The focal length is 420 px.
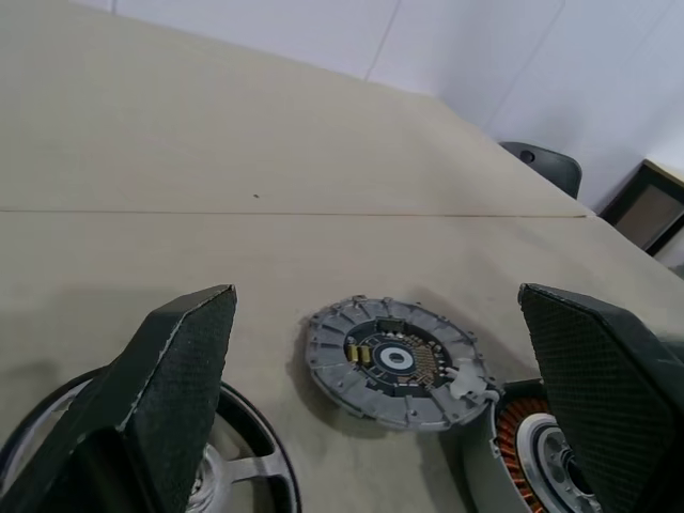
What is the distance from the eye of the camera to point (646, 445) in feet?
0.207

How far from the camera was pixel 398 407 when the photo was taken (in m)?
0.175

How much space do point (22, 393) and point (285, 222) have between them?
171 millimetres

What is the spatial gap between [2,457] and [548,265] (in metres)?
0.399

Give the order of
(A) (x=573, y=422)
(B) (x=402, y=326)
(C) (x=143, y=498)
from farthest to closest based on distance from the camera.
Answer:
(B) (x=402, y=326), (A) (x=573, y=422), (C) (x=143, y=498)

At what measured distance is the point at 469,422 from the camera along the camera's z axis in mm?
189

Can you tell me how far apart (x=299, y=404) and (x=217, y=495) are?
0.165ft

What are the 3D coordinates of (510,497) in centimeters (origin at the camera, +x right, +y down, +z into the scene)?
(6.2, 8.9, 15.8)

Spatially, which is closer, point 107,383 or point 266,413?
point 107,383

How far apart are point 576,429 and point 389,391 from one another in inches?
4.24

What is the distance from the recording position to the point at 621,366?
0.068 metres

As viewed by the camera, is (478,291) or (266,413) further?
(478,291)

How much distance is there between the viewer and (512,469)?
16.6 centimetres

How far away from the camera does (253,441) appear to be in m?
0.153

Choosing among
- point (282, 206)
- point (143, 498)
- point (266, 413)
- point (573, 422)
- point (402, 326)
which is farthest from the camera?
point (282, 206)

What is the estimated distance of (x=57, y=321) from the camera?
0.167 metres

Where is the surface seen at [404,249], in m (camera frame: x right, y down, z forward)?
(0.044, -0.008, 0.312)

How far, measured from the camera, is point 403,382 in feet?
0.621

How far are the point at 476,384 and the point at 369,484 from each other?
0.066 m

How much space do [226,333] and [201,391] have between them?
0.020 meters

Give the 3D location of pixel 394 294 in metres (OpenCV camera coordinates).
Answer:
(0.031, 0.021, 0.263)

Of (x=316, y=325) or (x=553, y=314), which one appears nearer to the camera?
(x=553, y=314)

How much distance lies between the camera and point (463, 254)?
34.2cm
